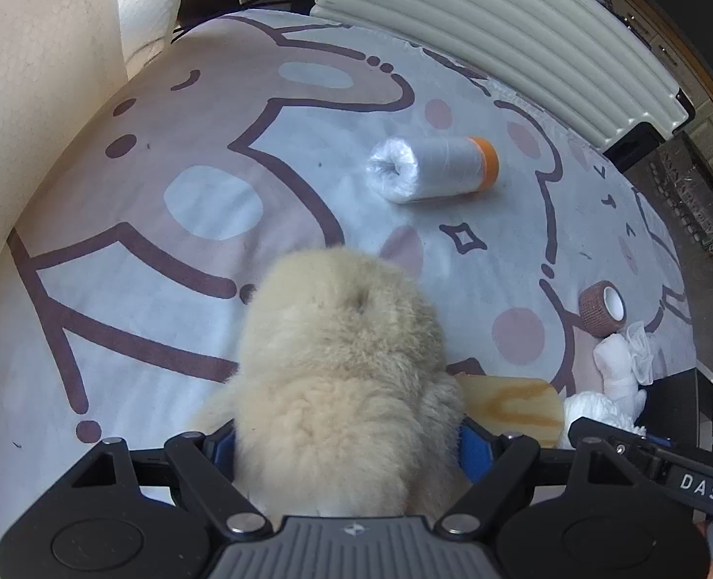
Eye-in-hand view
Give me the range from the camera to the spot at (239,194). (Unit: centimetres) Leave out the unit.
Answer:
20.5
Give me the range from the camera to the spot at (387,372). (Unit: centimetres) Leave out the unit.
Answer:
10.3
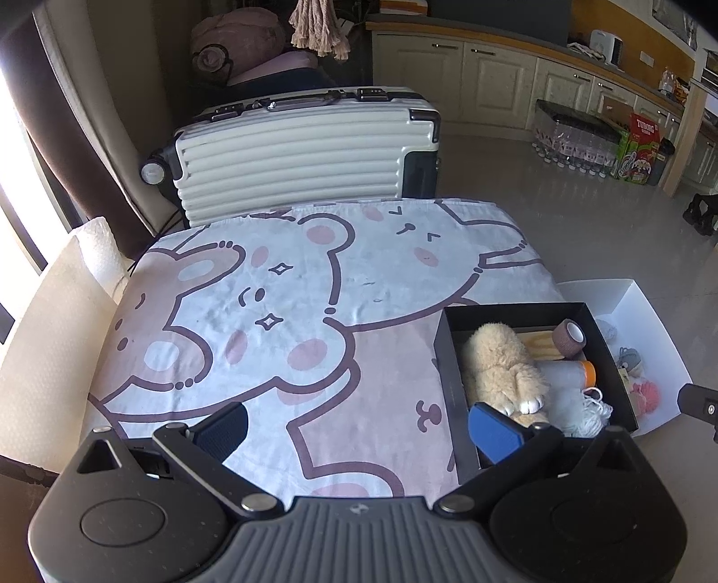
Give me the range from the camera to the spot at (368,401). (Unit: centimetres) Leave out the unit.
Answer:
36.3
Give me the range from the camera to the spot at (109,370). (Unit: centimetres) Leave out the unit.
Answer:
40.5
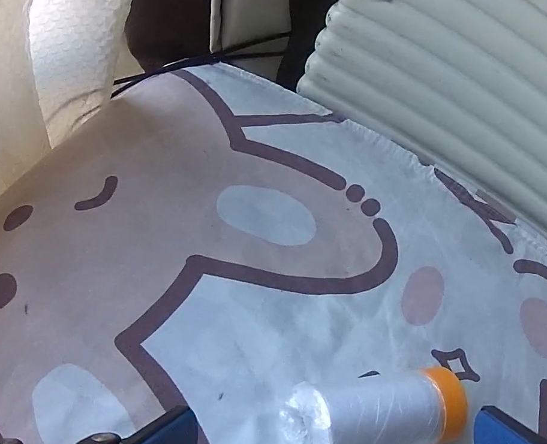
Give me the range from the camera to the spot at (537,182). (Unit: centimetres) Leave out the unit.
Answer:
31.7
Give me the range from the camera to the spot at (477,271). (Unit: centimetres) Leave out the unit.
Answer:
30.1
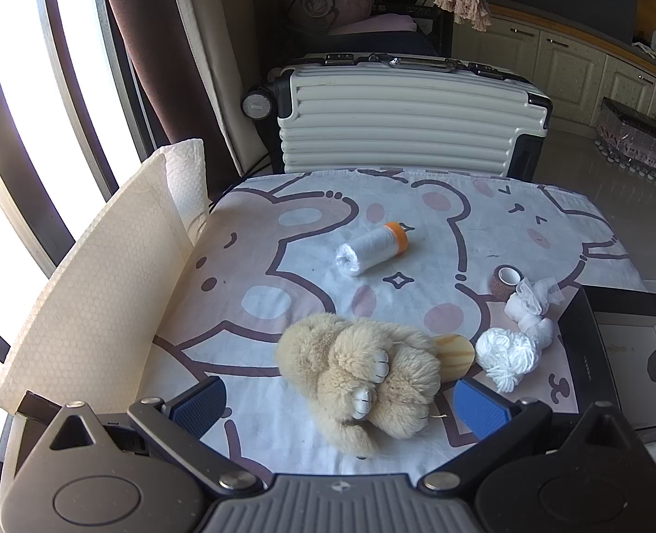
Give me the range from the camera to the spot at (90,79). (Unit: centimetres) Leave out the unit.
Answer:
38.4
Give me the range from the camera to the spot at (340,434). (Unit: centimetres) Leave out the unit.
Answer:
26.9
